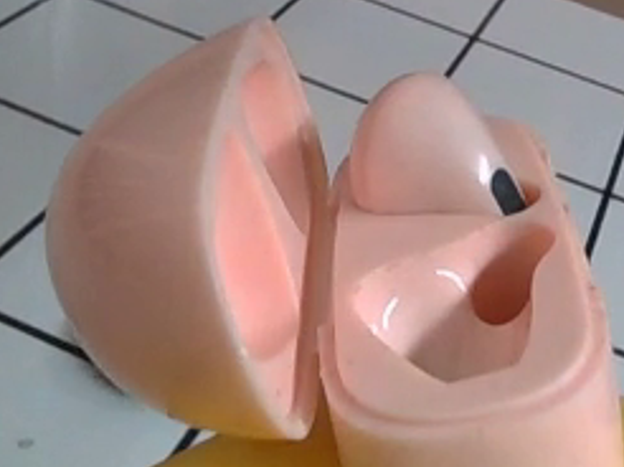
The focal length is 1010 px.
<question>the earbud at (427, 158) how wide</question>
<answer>0.5 inches</answer>
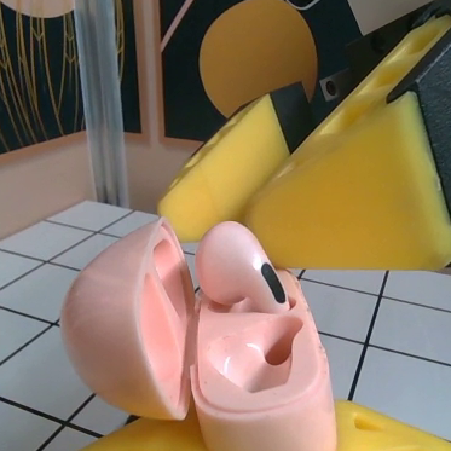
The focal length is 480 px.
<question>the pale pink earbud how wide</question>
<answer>0.5 inches</answer>
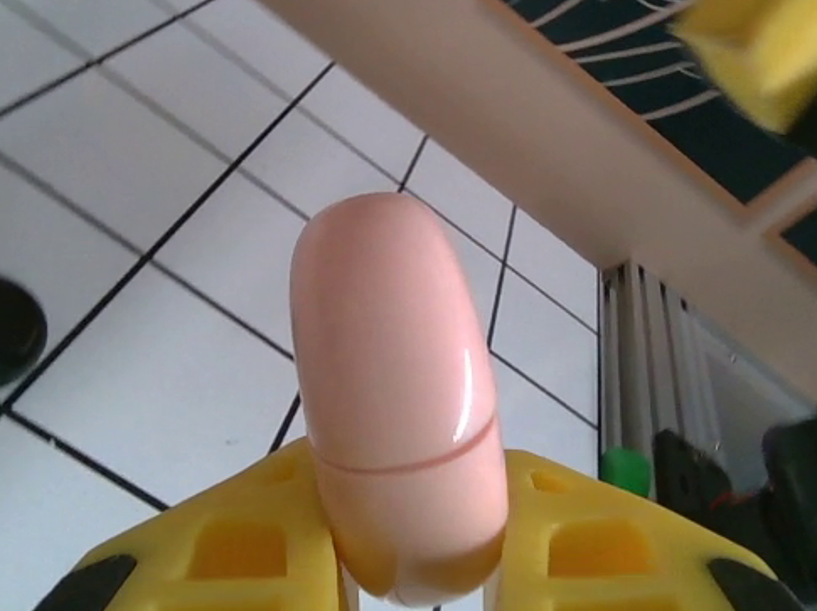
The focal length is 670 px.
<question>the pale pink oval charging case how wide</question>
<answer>0.8 inches</answer>
